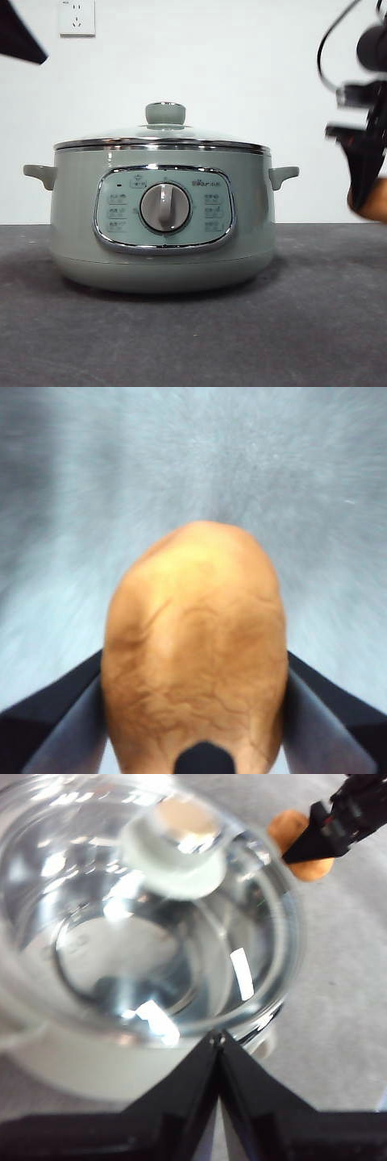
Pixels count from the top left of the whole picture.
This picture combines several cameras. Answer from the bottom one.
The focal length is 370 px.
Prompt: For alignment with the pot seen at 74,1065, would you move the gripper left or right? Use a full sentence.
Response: The pot seen at 74,1065 is positioned to the gripper's left.

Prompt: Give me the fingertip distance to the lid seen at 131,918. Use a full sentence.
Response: Right now, the lid seen at 131,918 is 0.271 metres from the gripper tips.

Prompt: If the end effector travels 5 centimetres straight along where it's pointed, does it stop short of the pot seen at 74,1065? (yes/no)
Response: yes

